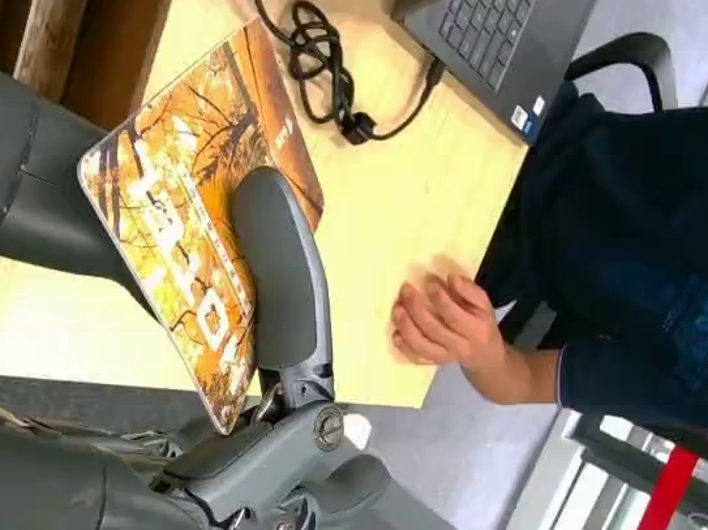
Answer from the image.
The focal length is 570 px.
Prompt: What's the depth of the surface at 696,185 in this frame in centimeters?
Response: 68.7

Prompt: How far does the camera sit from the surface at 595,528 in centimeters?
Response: 356.9

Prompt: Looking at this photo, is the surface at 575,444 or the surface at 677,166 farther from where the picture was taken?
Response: surface at 575,444

